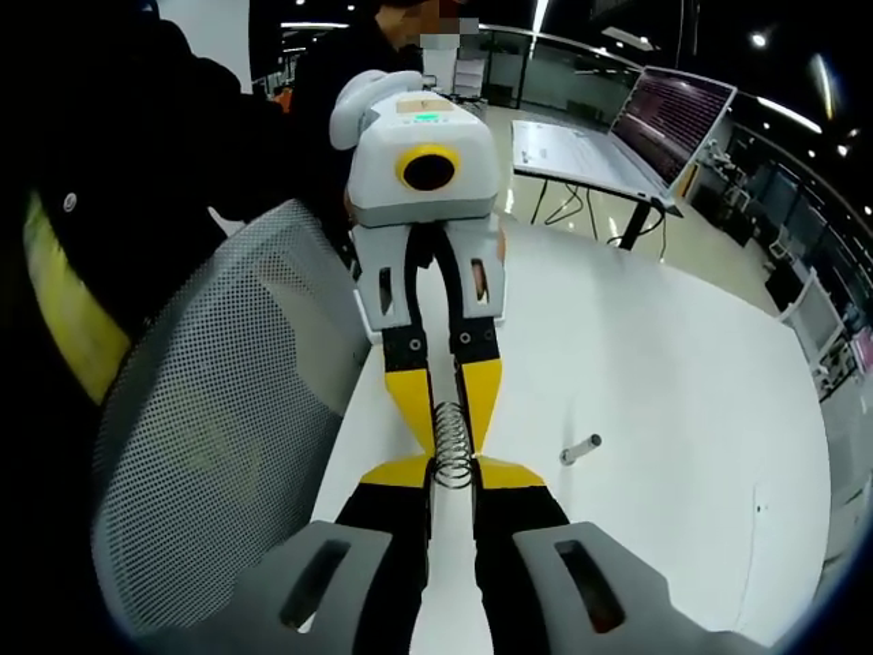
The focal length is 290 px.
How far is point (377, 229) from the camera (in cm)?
15.1
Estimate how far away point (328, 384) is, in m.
0.276
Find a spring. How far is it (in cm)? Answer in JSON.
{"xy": [453, 460], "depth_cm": 11.7}
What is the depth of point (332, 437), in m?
0.277
